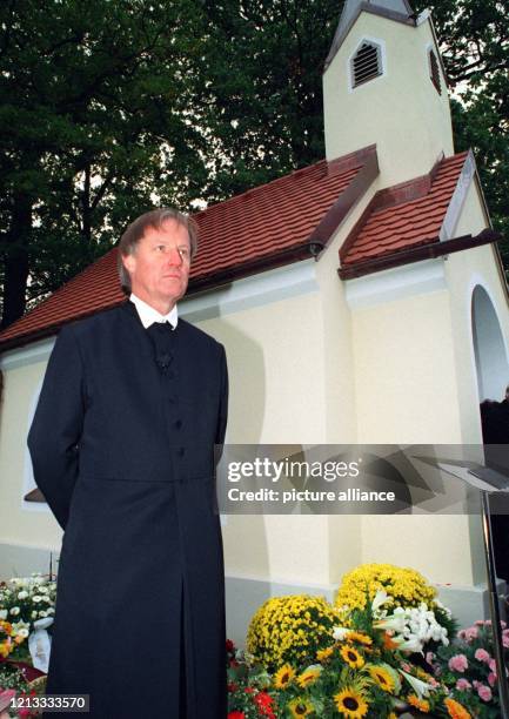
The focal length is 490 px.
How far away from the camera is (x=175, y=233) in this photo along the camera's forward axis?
2.32m

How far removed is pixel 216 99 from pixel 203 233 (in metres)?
10.7

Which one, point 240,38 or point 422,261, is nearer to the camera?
point 422,261

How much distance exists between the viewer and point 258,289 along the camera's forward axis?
6.05 m

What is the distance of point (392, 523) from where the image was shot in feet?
17.9

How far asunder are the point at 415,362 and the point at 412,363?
0.04 meters

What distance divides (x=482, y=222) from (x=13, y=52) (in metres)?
12.2

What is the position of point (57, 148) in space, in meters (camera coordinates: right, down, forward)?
(-5.40, -5.77, 13.43)

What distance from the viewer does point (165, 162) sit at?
16.7m

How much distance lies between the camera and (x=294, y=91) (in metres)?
16.2

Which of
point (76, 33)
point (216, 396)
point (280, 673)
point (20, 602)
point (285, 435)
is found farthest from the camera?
point (76, 33)

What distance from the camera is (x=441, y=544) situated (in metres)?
5.10

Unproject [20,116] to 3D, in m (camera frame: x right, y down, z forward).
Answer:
(-5.62, -5.83, 11.80)

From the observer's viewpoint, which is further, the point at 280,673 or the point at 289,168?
the point at 289,168

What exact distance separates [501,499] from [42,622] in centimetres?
464

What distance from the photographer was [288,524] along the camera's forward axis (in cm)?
539

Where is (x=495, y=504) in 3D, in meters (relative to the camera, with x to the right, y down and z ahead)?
(2.72, 1.64, 5.55)

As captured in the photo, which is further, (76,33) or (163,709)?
(76,33)

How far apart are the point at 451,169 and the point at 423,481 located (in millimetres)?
4683

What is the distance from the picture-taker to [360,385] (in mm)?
5945

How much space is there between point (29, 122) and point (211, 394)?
12653mm

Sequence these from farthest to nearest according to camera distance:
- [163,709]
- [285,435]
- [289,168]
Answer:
[289,168] → [285,435] → [163,709]

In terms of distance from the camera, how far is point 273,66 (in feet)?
53.2
